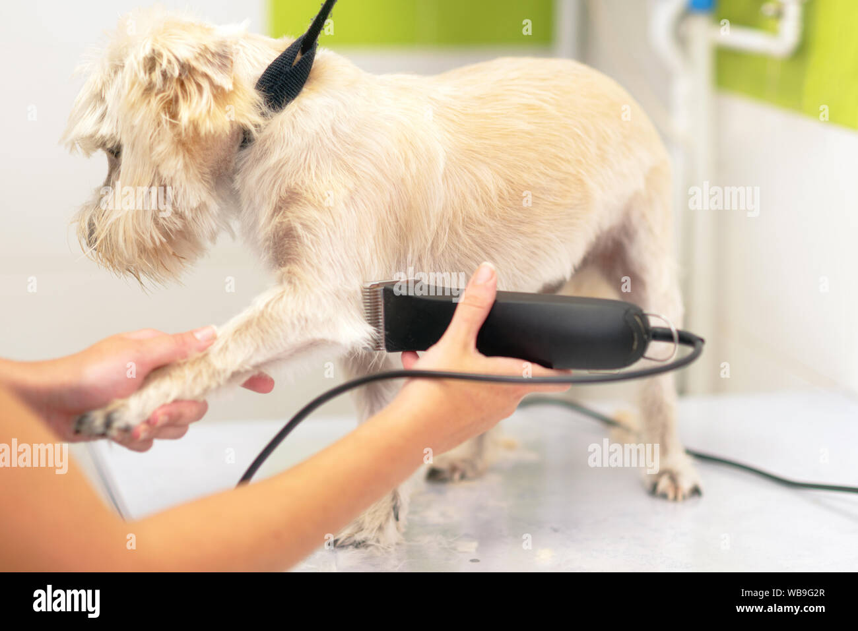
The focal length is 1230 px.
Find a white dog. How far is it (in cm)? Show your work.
Location: (369, 204)
Edges: (69, 144), (670, 242)
Size in the image = √((670 − 69)² + (242 − 144)²) = 609 px
Actual size ≈ 42.0 cm
Distance from the camera = focal length × actual size ÷ size in the image = 1230 × 42.0 ÷ 609 = 84.8 cm
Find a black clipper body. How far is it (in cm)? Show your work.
Location: (512, 324)
Edges: (365, 311), (651, 337)
Size in the image = √((651 − 365)² + (337 − 311)²) = 287 px
Actual size ≈ 18.7 cm
Distance from the camera = focal length × actual size ÷ size in the image = 1230 × 18.7 ÷ 287 = 80.1 cm
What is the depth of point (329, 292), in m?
0.812
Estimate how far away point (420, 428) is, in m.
0.761
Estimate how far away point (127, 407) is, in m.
0.777
